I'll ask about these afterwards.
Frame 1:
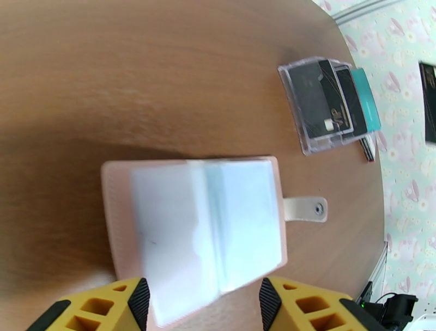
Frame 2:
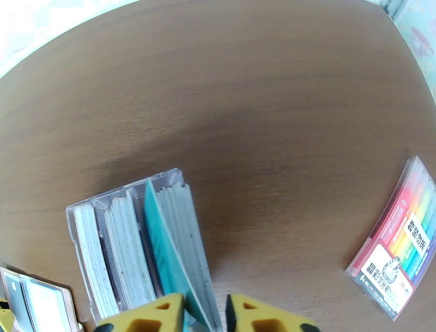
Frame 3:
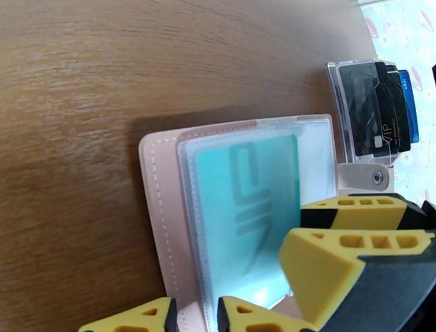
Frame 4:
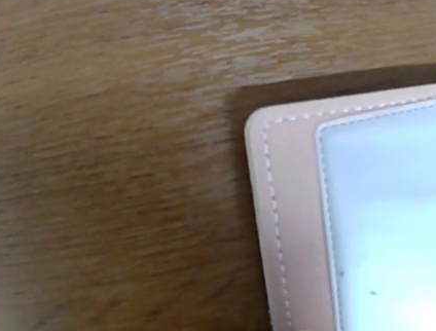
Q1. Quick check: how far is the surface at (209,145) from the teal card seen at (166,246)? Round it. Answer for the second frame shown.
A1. 11 cm.

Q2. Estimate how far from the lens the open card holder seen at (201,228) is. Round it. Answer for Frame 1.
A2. 15 cm.

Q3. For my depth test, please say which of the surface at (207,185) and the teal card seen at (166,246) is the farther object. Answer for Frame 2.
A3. The surface at (207,185).

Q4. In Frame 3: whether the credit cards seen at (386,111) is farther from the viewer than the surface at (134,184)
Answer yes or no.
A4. Yes.

